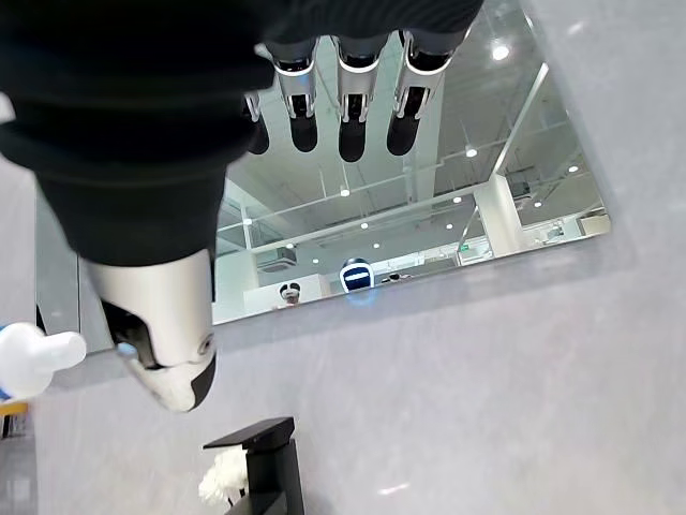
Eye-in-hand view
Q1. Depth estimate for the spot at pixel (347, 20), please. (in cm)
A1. About 6 cm.

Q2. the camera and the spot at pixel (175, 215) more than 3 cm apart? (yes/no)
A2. Yes

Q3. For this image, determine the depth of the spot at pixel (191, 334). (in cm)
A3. 7 cm or so.

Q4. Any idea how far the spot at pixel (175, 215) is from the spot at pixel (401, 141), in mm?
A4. About 156 mm apart.

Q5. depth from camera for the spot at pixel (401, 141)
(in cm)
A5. The depth is 18 cm.

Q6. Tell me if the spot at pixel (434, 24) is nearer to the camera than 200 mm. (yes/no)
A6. Yes

